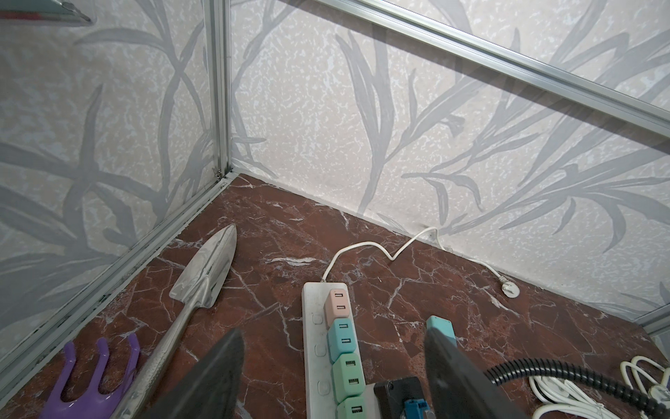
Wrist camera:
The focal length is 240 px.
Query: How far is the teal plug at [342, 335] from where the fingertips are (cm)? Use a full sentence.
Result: From the end effector fingertips to the teal plug at [342, 335] it is 24.3 cm.
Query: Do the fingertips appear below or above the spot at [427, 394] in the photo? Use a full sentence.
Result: The fingertips appear above the spot at [427, 394] in the photo.
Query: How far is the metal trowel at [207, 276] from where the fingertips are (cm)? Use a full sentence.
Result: From the end effector fingertips to the metal trowel at [207, 276] it is 35.2 cm.
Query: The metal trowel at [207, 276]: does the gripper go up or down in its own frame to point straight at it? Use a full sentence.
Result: In the gripper's own frame, pointing straight at the metal trowel at [207, 276] requires the gripper to move down.
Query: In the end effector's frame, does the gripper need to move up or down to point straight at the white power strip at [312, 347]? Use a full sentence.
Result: In the gripper's frame, the vertical direction toward the white power strip at [312, 347] is down.
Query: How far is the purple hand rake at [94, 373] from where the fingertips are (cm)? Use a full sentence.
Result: From the end effector fingertips to the purple hand rake at [94, 373] it is 36.1 cm.
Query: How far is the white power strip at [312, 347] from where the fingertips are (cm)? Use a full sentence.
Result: From the end effector fingertips to the white power strip at [312, 347] it is 27.8 cm.
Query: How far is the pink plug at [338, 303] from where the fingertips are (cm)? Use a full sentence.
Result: From the end effector fingertips to the pink plug at [338, 303] it is 26.1 cm.
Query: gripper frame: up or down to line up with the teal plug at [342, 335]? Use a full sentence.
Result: For pointing at the teal plug at [342, 335], the required vertical shift in the gripper frame is down.
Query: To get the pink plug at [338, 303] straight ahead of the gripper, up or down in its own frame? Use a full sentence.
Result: For pointing at the pink plug at [338, 303], the required vertical shift in the gripper frame is down.
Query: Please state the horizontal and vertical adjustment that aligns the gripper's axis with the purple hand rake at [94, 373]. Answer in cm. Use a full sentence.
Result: To center the purple hand rake at [94, 373] on the tool axis, the gripper moves 28.3 cm to the left and 20.0 cm down.
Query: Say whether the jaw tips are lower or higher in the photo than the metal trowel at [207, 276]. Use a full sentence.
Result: In the photo, the jaw tips appear lower than the metal trowel at [207, 276].
